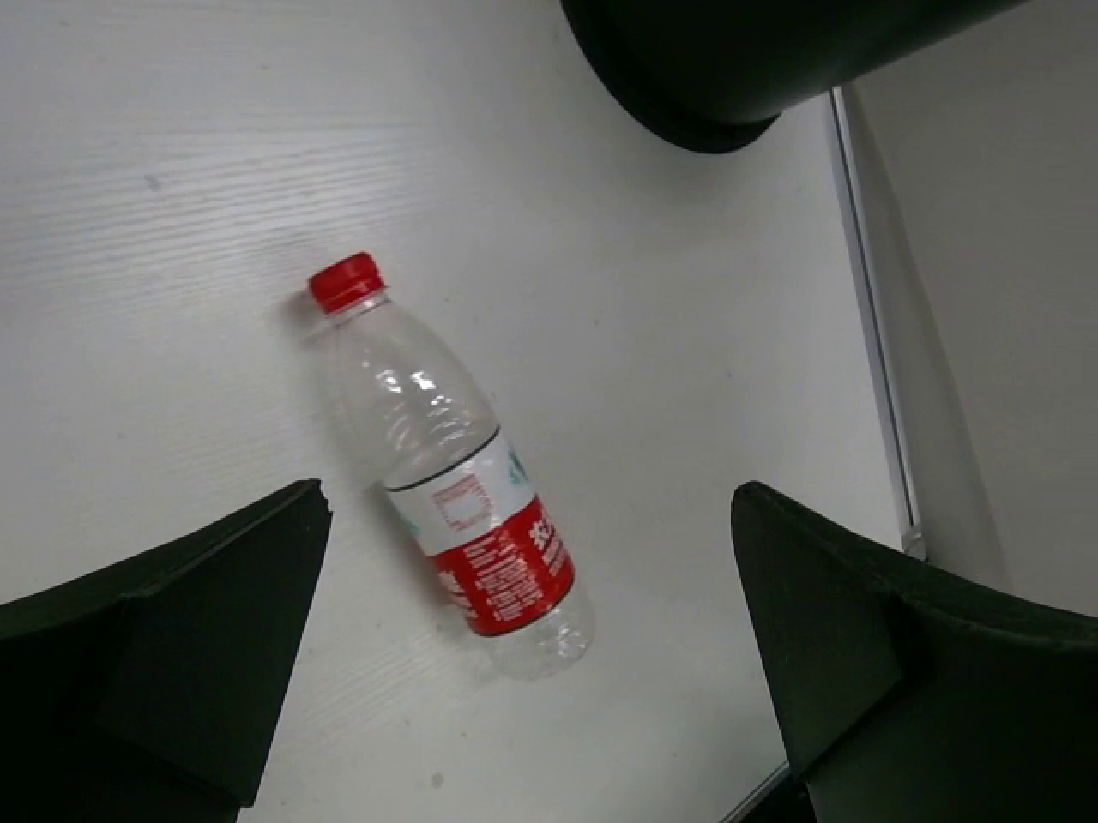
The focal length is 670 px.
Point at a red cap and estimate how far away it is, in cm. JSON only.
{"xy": [349, 282], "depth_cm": 29.3}
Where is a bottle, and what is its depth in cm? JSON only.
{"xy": [455, 480], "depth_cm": 30.2}
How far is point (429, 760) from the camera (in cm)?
35.9
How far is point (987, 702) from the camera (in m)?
0.06
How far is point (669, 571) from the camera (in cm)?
45.6
